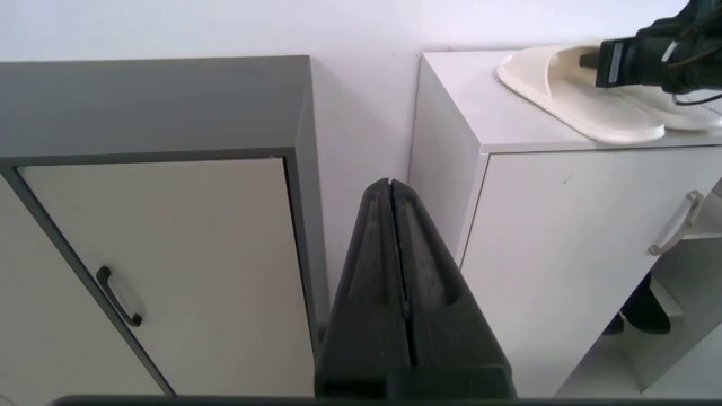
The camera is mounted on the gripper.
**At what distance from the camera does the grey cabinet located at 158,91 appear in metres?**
0.434 m.

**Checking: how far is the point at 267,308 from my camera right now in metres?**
0.473 m.

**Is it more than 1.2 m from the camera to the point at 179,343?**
No.

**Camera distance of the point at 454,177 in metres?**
0.420 m.

